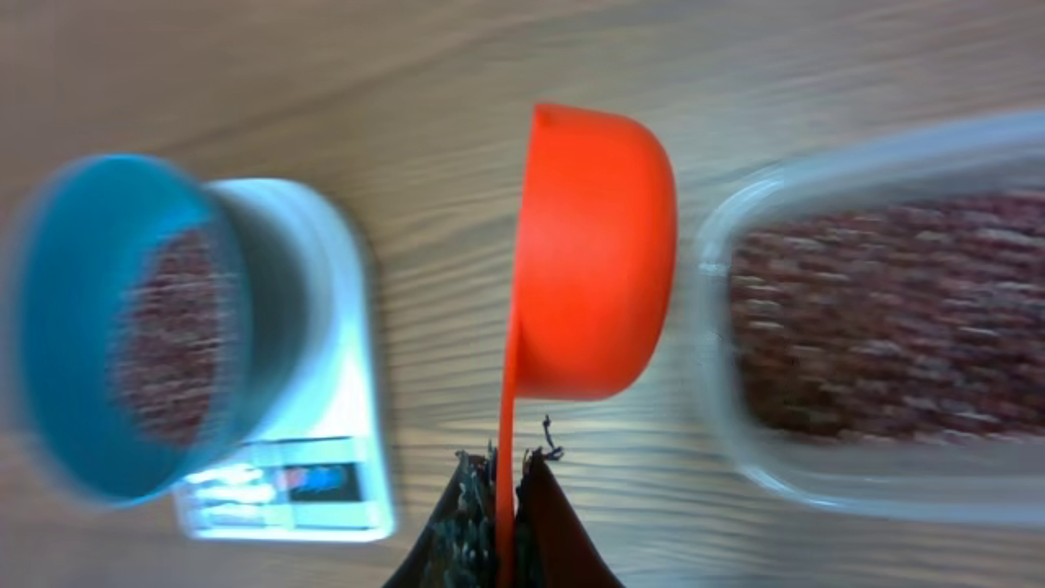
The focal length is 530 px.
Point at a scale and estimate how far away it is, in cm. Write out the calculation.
Pixel: (299, 489)
Endpoints: (284, 540), (292, 182)
Apparent span = sqrt((292 - 284)**2 + (540 - 182)**2) = 358 px
Actual span ~ 21.7 cm
Depth = focal length * actual span / apparent span = 530 * 21.7 / 358 = 32.1 cm
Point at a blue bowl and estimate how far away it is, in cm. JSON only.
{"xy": [121, 201], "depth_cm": 28.7}
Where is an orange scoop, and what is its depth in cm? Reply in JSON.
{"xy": [596, 237], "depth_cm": 9.4}
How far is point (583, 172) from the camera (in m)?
0.10
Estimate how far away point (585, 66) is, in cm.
27.9
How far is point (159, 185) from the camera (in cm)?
27.8
